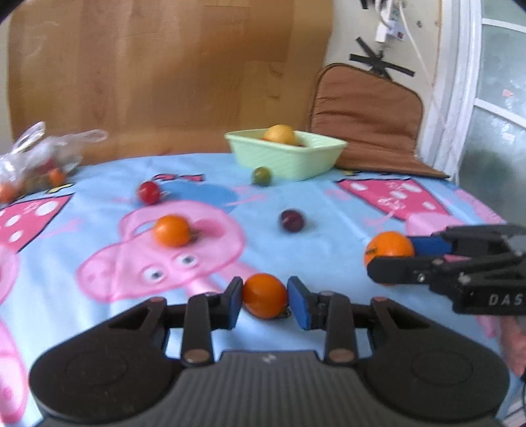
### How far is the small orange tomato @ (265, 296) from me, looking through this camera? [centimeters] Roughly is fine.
14 centimetres.

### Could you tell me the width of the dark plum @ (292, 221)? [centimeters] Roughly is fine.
3 centimetres.

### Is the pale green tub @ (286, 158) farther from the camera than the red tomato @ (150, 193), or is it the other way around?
The pale green tub.

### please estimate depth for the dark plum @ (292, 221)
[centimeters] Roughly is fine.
24 centimetres.

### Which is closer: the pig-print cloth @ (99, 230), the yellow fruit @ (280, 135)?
The pig-print cloth.

